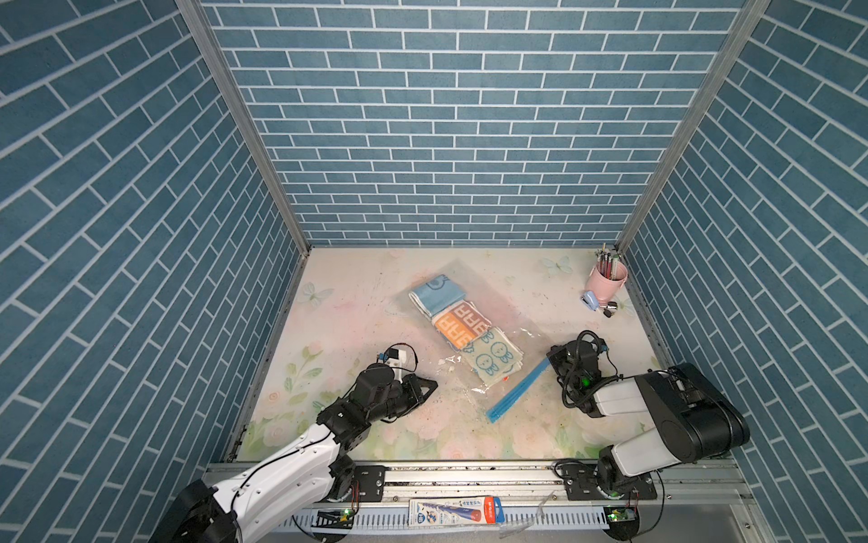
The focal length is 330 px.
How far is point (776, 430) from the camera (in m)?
0.679
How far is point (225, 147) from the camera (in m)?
0.838
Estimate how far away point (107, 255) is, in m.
0.544
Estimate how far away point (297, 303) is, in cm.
108.3
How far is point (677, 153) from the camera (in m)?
0.968
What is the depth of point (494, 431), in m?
0.828
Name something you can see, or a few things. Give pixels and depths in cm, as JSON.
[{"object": "small blue white eraser", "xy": [589, 298], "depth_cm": 105.1}, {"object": "pink pen cup", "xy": [606, 280], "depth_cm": 101.1}, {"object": "red blue packaged item", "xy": [469, 510], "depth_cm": 71.1}, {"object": "small metal binder clip", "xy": [611, 305], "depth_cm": 106.1}]
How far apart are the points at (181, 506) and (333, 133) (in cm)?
86.6
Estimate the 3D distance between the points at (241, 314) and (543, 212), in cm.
97.7
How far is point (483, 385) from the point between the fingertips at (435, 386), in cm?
14.3
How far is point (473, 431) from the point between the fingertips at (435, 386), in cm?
15.4
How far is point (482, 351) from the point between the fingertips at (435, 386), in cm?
19.2
